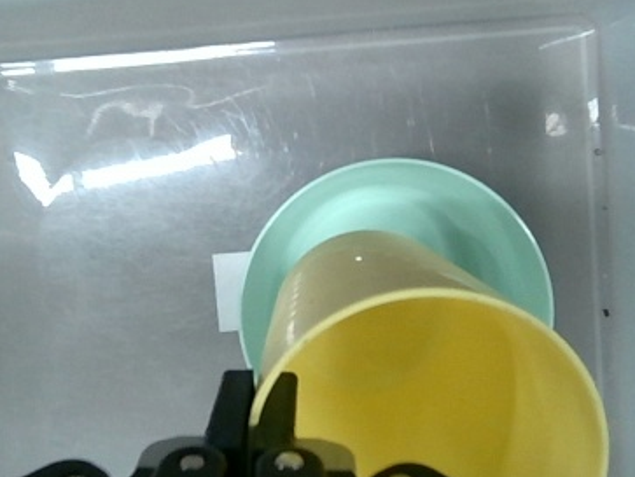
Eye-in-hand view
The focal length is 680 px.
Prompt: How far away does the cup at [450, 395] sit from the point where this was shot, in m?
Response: 0.210m

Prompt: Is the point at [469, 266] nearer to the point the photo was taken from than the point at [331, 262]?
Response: no

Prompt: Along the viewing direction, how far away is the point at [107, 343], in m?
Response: 0.314m

